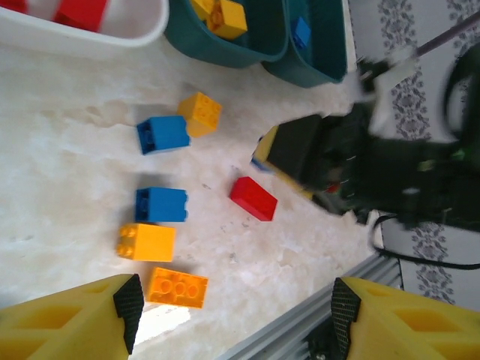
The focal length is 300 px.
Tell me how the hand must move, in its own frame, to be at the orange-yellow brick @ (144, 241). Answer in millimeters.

Measured from the fingertips in the gripper frame, the orange-yellow brick @ (144, 241) lies 81 millimeters left, 88 millimeters down and 139 millimeters forward.

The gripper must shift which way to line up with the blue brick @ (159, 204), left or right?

Relative to my fingers, the blue brick @ (159, 204) is on my left.

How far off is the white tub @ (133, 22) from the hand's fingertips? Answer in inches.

The straight-line distance between the gripper tips and the white tub @ (133, 22) is 11.3 inches.

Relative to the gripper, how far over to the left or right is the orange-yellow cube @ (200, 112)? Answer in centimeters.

The horizontal offset in the image from the tool tip to the orange-yellow cube @ (200, 112) is 3.8 centimeters left.

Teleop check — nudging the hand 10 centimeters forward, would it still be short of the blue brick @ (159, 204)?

Yes

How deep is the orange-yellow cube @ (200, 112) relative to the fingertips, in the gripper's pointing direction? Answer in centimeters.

Along the gripper's pointing direction, the orange-yellow cube @ (200, 112) lies ahead of the fingertips by 23.6 centimeters.

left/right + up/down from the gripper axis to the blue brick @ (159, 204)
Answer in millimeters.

The sideways and vertical offset from the gripper's axis to the blue brick @ (159, 204) is 71 millimeters left and 65 millimeters down.

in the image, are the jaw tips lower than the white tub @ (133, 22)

Yes.

